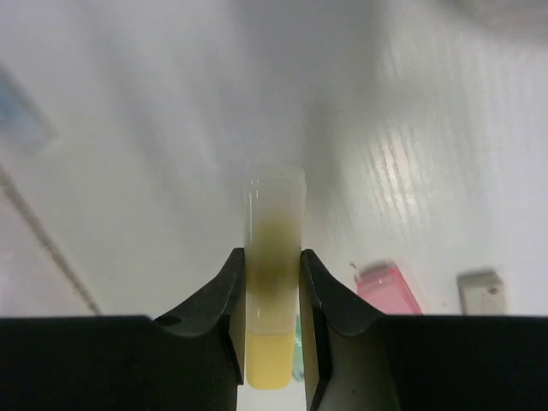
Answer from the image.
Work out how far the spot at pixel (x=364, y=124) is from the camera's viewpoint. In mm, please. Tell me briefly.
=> Its depth is about 165 millimetres.
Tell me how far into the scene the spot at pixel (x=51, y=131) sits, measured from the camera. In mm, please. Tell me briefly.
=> 192 millimetres, roughly.
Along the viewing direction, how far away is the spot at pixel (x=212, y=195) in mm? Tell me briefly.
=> 194 millimetres.
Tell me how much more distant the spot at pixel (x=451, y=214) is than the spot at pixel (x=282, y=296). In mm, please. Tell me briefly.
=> Something like 37 millimetres.
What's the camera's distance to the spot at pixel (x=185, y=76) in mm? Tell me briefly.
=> 169 millimetres from the camera.
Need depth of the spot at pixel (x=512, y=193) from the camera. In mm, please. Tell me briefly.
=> I'd say 169 millimetres.
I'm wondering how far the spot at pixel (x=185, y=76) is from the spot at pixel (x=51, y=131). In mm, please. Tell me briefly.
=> Just about 90 millimetres.
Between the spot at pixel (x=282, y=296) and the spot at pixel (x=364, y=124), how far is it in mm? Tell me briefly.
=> Estimated: 91 millimetres.
